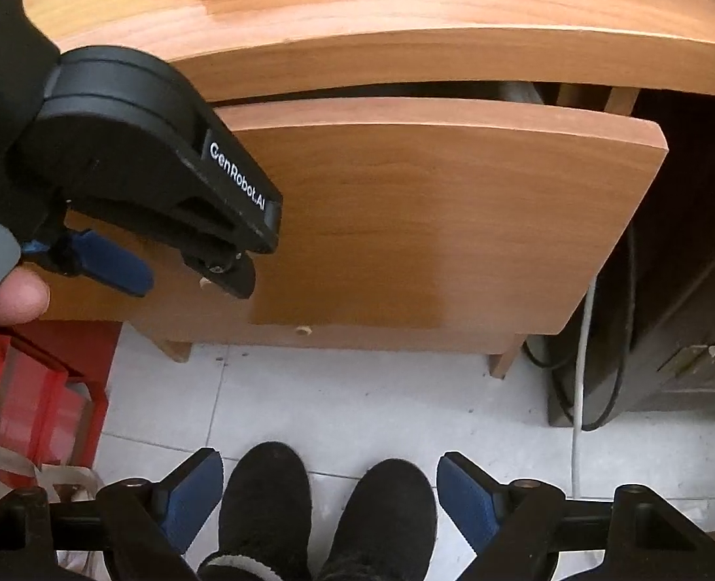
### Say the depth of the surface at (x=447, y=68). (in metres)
Somewhere near 0.136 m.

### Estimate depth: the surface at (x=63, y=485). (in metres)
That's 0.436 m.

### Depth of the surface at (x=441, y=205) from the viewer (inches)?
It's roughly 7.0 in from the lens.

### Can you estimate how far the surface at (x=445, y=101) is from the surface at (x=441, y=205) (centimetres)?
Somewhere around 4.5 cm.

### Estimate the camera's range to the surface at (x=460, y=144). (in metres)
Estimated at 0.146 m.

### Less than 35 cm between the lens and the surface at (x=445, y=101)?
yes

